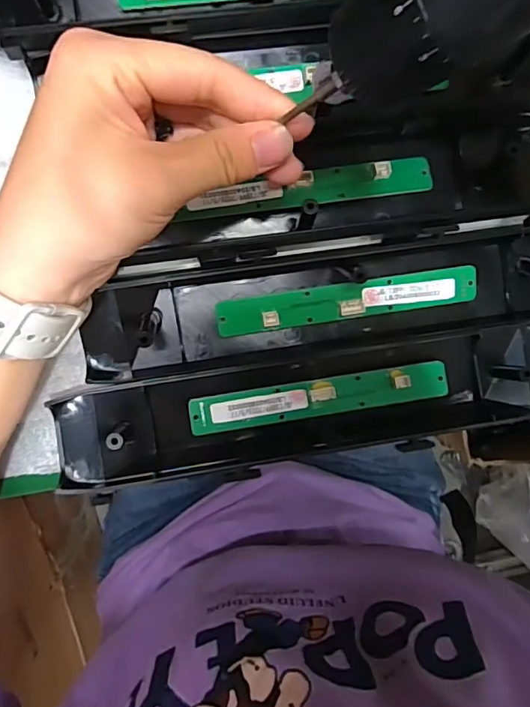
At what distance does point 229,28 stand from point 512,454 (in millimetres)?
959

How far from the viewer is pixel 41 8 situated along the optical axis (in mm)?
231

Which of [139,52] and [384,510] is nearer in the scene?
[139,52]

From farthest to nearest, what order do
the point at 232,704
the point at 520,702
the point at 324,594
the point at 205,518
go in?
the point at 205,518 → the point at 324,594 → the point at 232,704 → the point at 520,702

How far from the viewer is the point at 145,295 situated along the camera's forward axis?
0.838ft

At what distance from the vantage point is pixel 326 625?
0.867 feet

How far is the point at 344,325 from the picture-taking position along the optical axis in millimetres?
267

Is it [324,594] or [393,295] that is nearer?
[393,295]

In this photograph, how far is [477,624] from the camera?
0.246 m

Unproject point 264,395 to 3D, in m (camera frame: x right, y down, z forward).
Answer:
(0.000, 0.022, 0.269)

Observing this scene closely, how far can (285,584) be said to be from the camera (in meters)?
0.303

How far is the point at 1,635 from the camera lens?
2.075ft

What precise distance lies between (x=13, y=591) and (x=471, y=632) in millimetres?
618

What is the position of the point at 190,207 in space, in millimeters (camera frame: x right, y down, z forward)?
(-37, -74, 248)

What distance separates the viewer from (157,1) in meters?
0.237

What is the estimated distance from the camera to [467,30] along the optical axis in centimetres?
11.9

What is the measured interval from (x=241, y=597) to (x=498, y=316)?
212mm

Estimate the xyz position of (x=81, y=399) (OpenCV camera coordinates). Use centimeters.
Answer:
(-9.6, 2.4, 26.4)

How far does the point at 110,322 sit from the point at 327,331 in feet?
0.367

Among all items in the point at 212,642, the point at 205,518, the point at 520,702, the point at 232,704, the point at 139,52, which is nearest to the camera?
the point at 139,52

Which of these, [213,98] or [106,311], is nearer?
[213,98]

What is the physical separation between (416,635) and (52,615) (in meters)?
0.689

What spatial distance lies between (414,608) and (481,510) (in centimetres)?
89.1
